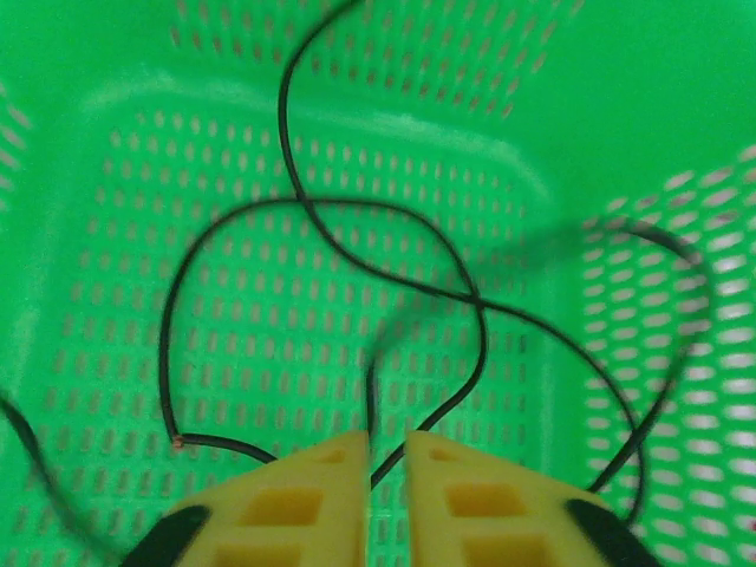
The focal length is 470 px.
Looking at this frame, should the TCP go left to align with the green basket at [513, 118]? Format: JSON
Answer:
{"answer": false}
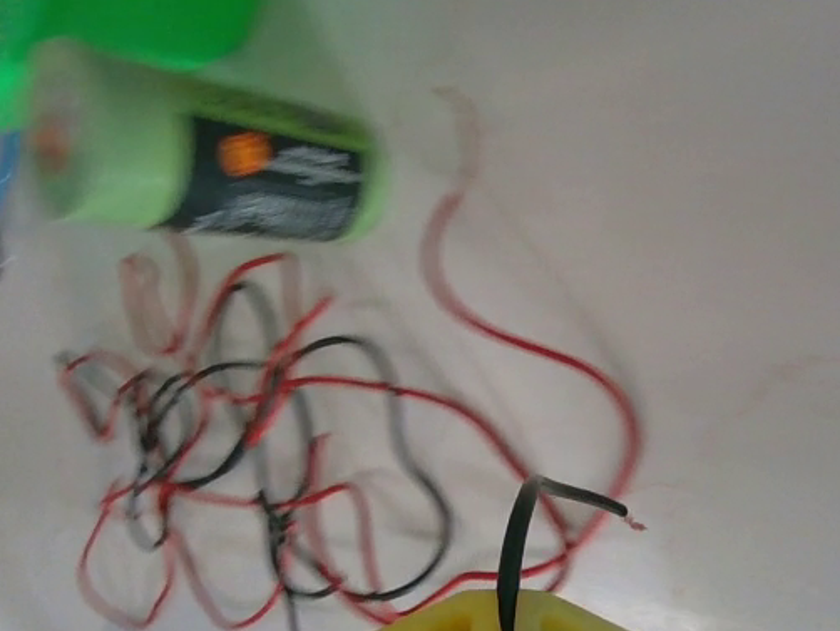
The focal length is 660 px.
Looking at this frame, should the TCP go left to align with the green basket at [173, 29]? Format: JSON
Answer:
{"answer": true}
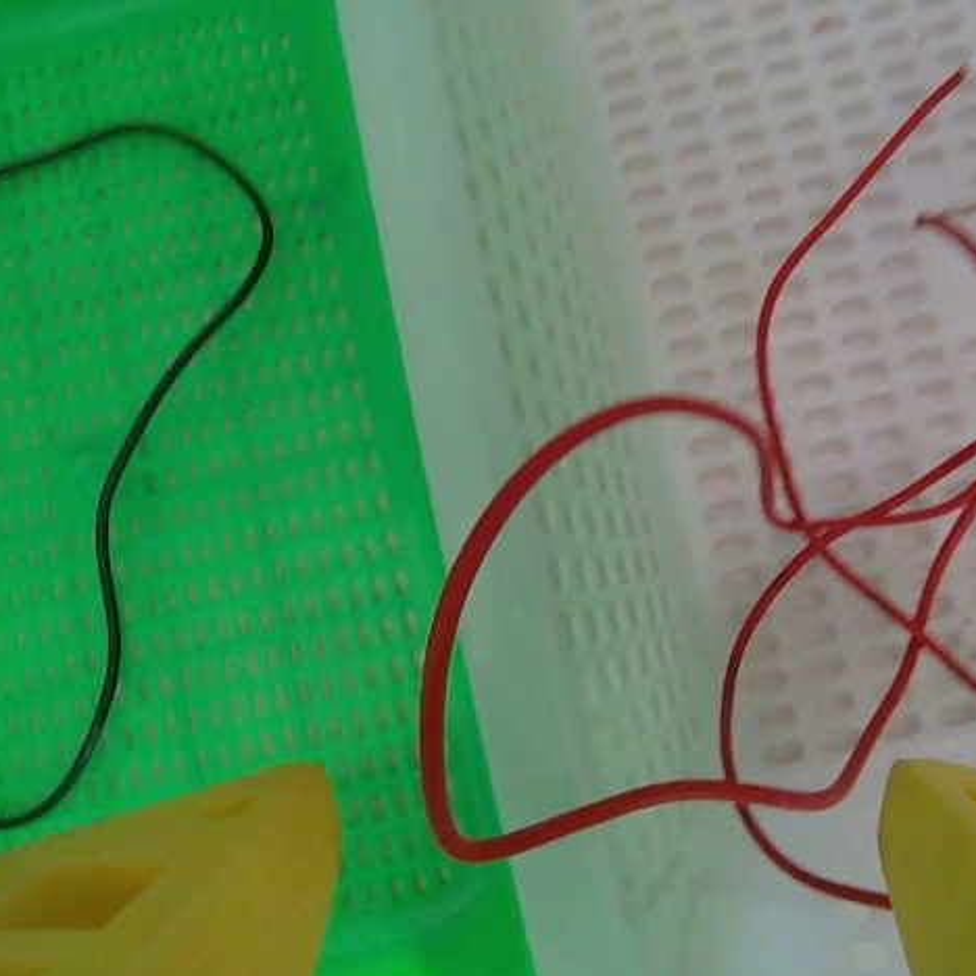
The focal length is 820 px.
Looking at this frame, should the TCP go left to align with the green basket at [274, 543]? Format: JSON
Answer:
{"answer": true}
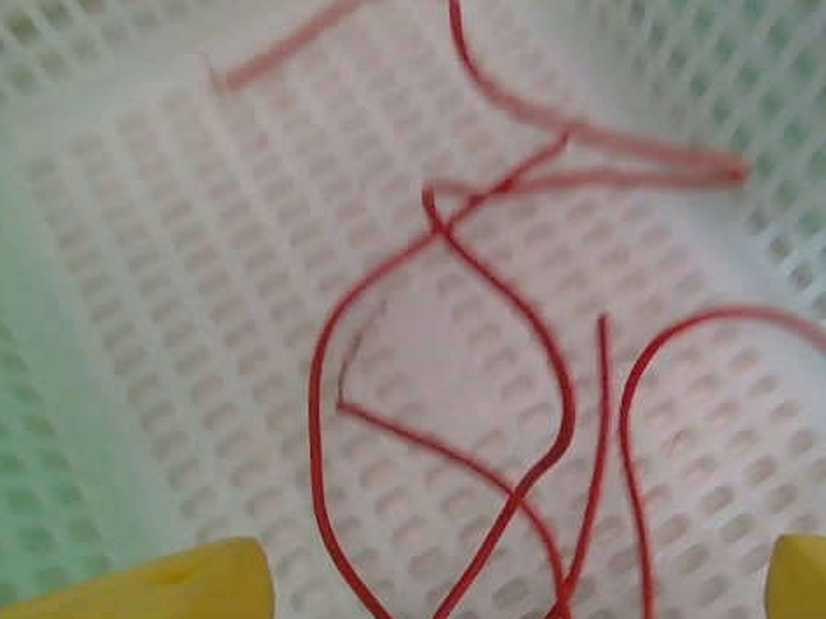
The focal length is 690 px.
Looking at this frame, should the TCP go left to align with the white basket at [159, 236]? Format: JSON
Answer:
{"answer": true}
